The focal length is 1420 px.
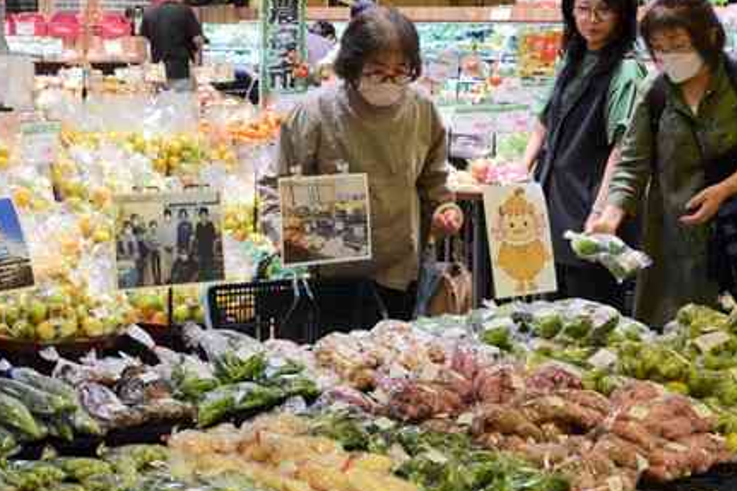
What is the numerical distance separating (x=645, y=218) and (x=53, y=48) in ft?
29.1

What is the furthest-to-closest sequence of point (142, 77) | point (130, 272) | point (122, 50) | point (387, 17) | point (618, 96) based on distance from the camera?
1. point (122, 50)
2. point (142, 77)
3. point (618, 96)
4. point (387, 17)
5. point (130, 272)

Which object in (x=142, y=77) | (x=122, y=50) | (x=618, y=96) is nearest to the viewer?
(x=618, y=96)

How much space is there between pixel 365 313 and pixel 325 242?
59cm

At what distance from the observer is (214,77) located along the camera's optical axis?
1204 cm

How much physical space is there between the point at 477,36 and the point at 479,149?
2736 mm

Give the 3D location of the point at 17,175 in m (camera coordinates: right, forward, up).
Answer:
(-1.21, 4.84, 0.24)

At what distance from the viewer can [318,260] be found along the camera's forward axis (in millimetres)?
4233

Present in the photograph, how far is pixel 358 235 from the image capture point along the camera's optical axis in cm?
429

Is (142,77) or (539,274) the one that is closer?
(539,274)

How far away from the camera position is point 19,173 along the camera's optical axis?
4849 mm

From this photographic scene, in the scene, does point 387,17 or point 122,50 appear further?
point 122,50

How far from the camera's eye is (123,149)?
18.1 ft

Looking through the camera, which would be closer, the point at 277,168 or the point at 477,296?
the point at 277,168

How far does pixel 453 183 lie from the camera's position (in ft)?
23.4

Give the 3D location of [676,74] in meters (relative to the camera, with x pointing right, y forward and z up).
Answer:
(1.03, 4.89, 0.57)

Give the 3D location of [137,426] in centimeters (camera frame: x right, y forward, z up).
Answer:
(-57, 346, -45)

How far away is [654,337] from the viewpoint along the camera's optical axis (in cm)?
422

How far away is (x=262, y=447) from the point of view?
319 centimetres

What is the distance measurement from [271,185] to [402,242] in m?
0.54

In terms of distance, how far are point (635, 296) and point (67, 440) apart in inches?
98.6

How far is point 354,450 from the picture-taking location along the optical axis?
3267 mm

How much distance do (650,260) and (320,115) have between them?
4.19ft
